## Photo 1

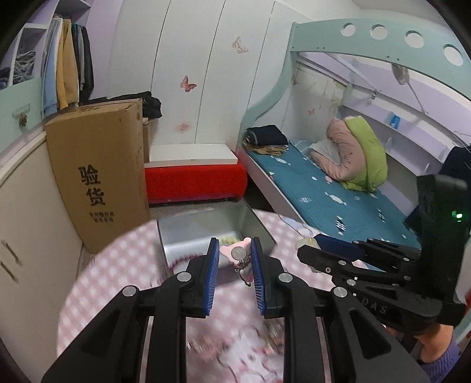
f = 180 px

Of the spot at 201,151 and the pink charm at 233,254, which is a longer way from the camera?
the spot at 201,151
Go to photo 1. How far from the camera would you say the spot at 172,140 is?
approx. 1.39 m
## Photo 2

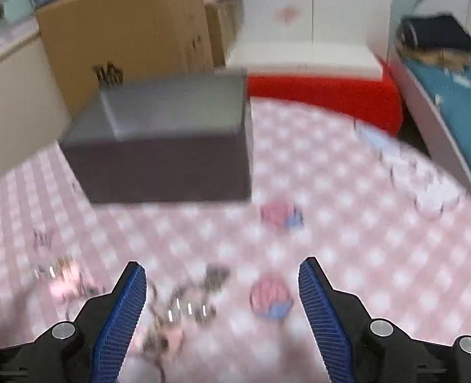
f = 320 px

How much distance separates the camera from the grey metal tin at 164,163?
approx. 0.22 m
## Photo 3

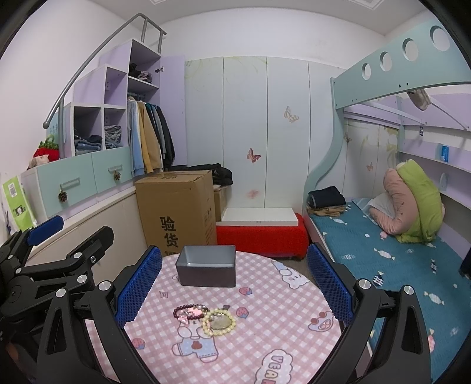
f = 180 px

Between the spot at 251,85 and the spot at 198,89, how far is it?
approx. 0.49 m
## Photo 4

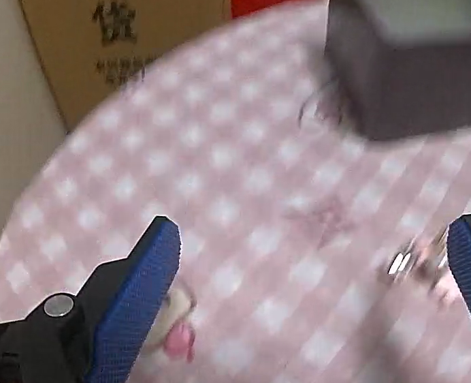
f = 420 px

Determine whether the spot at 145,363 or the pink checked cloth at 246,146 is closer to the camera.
the spot at 145,363
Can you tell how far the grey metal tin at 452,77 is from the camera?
approx. 0.18 m
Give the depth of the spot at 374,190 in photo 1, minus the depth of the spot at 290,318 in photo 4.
1.20 m
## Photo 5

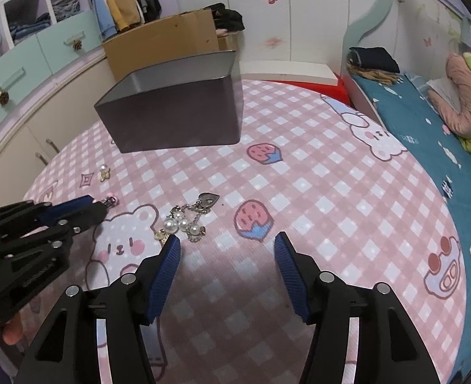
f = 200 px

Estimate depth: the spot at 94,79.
approx. 0.64 m
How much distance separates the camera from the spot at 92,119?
approx. 0.69 m
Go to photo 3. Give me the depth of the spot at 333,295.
approx. 0.07 m
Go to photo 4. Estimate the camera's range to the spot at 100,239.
approx. 0.20 m
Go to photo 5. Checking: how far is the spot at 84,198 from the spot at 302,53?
approx. 1.51 m
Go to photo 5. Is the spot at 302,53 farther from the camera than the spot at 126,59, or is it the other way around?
the spot at 302,53
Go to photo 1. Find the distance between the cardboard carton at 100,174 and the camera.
approx. 0.63 m
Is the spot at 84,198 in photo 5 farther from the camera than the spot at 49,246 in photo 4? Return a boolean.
false
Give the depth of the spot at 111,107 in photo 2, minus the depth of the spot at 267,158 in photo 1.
-1.12 m
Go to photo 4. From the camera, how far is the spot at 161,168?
approx. 0.22 m
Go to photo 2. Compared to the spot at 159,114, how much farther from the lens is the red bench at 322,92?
approx. 0.95 m
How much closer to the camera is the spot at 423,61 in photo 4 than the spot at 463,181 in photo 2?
0.52 m
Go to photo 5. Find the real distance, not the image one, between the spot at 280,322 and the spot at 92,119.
approx. 0.97 m
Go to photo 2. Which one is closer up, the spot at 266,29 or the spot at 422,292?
the spot at 422,292
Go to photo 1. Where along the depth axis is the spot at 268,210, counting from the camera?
approx. 1.53 m
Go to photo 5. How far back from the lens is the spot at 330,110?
approx. 0.21 m
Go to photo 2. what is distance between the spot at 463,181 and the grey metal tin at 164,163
approx. 0.81 m
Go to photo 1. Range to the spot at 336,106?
approx. 1.66 m
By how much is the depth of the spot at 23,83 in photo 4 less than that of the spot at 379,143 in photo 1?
0.30 m
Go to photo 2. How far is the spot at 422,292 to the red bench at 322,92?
approx. 1.12 m
